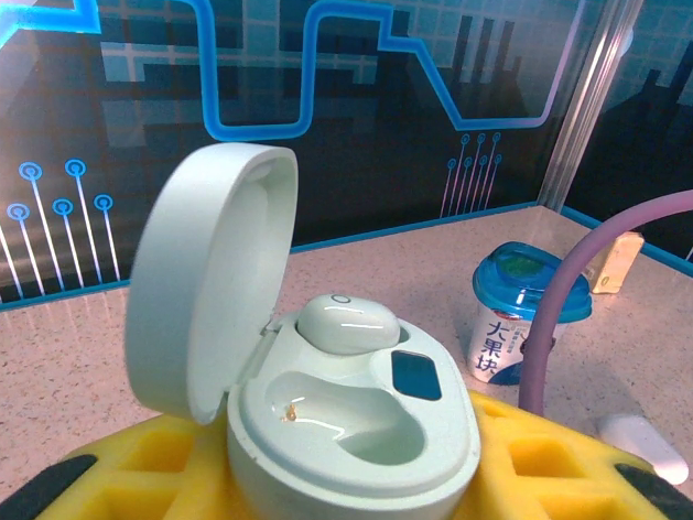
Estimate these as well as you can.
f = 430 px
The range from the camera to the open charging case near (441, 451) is 57 mm.
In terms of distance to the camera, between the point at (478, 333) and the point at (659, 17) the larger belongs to the point at (659, 17).
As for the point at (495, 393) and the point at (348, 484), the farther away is the point at (495, 393).
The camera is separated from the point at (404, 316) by 475 mm.
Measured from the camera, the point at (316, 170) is 567 mm away.
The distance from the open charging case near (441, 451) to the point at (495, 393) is 363 mm.
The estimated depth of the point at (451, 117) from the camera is 645 mm.
